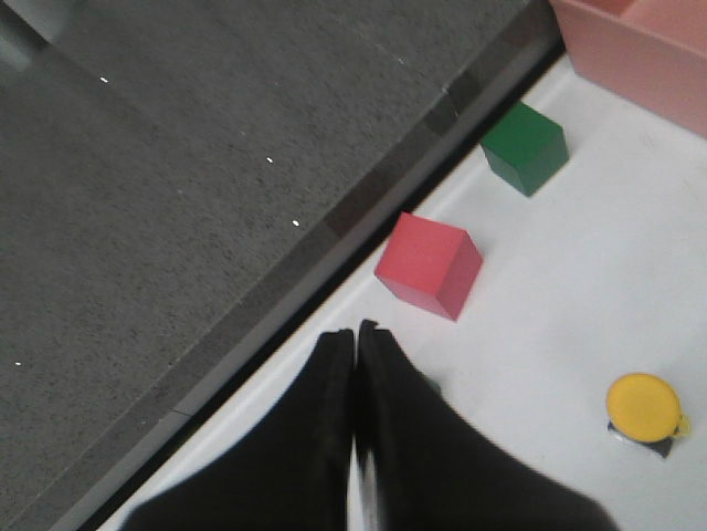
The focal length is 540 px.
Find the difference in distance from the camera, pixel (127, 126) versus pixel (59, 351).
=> 12.5 centimeters
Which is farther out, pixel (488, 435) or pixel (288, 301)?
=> pixel (288, 301)
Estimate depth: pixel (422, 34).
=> 49.0 centimeters
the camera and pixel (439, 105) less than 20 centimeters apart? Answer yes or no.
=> no
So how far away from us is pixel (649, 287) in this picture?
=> 40.8 centimeters
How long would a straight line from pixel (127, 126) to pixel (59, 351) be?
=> 27.0 centimeters
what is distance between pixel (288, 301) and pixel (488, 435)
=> 20.3 centimeters
